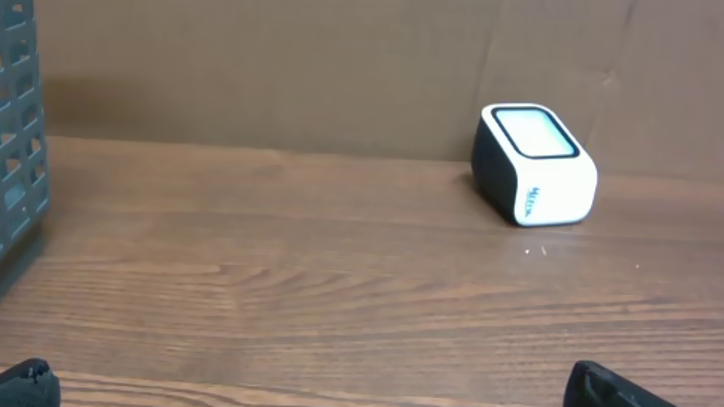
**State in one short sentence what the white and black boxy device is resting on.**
The white and black device is resting on a brown wooden surface.

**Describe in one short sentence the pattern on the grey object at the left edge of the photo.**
It has a grid of small, roughly square holes.

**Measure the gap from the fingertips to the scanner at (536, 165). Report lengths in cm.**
43.6 cm

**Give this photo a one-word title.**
Tabletop

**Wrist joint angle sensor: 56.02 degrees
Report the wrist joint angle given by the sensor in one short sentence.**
The wrist joint angle is 56.02 degrees.

